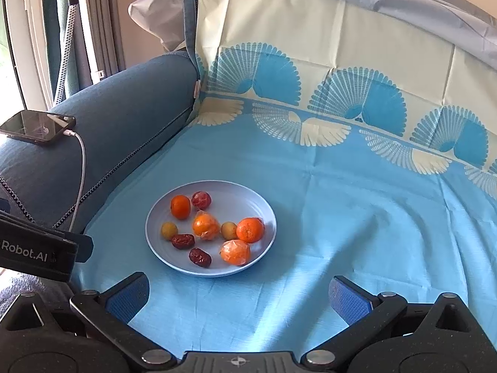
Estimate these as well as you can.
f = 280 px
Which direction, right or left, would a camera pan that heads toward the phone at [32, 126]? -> Left
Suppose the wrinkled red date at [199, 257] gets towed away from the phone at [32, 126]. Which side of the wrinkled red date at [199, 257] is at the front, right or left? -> Right
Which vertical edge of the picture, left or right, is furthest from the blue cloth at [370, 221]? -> Left
